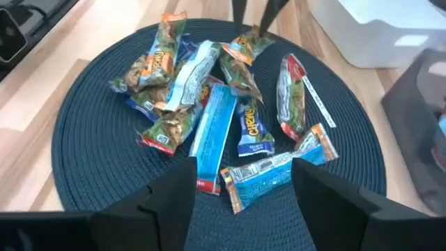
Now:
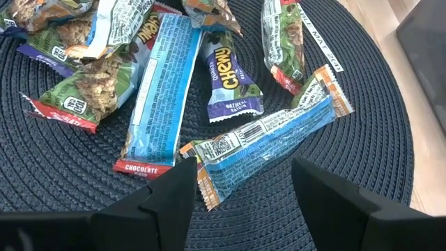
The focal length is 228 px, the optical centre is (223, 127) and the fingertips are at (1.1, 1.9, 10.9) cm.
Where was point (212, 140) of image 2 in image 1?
[240, 167]
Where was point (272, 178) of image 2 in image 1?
[278, 197]
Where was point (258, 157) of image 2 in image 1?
[269, 181]
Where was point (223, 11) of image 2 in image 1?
[253, 87]
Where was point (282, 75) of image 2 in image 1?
[289, 128]
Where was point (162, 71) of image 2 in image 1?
[211, 121]
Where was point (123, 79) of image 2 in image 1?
[186, 124]
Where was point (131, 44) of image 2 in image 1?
[193, 104]
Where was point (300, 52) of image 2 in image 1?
[302, 113]
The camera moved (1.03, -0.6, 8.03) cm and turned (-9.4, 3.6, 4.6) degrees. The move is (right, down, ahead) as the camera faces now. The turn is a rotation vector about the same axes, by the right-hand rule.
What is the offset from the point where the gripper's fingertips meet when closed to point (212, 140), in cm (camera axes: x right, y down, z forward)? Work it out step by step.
Match in image 1: (240, 167)
Lens distortion: small
Without the rotation = (240, 167) rotated by (9.4, -3.6, -4.6) degrees = (227, 128)
Disparity in x = 227 − 212 = 15 px
Pixels from centre = 227 − 223 = 4 px
Depth = (focal length × move right − pixels from centre × move ahead) ÷ disparity = (228 × 1.03 − 4 × 8.03) ÷ 15 = (234.84 − 32.12) ÷ 15 = 202.72 ÷ 15 = 13.5 cm
Right of the camera = (x − centre x) × depth ÷ focal length = (212 − 223) × 13.5 ÷ 228 = -0.7 cm
Down from the camera = (y − centre y) × depth ÷ focal length = (140 − 127) × 13.5 ÷ 228 = 0.8 cm
Offset = (right, down, depth) − fingertips = (-0.7, 0.8, 13.5) − (1.1, 1.9, 10.9) = (-1.8, -1.1, 2.6) cm
If I closed now, would that point be between the fingertips? no
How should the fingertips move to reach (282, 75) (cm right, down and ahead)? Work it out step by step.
Match in image 1: (289, 128)
Lens distortion: small
Without the rotation = (289, 128) rotated by (9.4, -3.6, -4.6) degrees = (273, 86)
Disparity in y = 86 − 75 = 11 px
Pixels from centre = 86 − 127 = -41 px
Depth = (focal length × move down − pixels from centre × move ahead) ÷ disparity = (228 × (-0.6) − (-41) × 8.03) ÷ 11 = (-136.8 − (-329.23)) ÷ 11 = 192.43 ÷ 11 = 17.5 cm
Right of the camera = (x − centre x) × depth ÷ focal length = (282 − 223) × 17.5 ÷ 228 = 4.5 cm
Down from the camera = (y − centre y) × depth ÷ focal length = (75 − 127) × 17.5 ÷ 228 = -4.0 cm
Offset = (right, down, depth) − fingertips = (4.5, -4.0, 17.5) − (1.1, 1.9, 10.9) = (3.4, -5.9, 6.6) cm
If I closed now, would that point be between the fingertips? no
